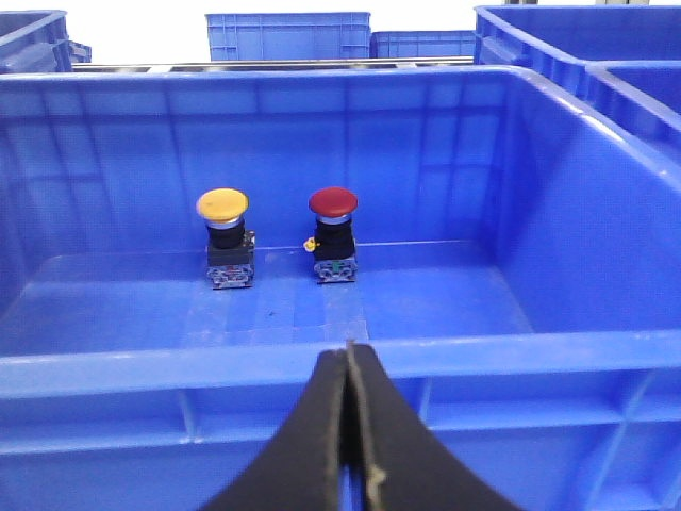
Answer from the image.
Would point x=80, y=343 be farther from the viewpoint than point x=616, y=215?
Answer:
Yep.
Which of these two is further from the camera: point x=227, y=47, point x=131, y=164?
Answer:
Point x=227, y=47.
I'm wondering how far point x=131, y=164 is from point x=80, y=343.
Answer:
About 14.3 cm.
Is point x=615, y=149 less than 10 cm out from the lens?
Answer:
Nope.
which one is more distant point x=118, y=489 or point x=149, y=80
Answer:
Point x=149, y=80.
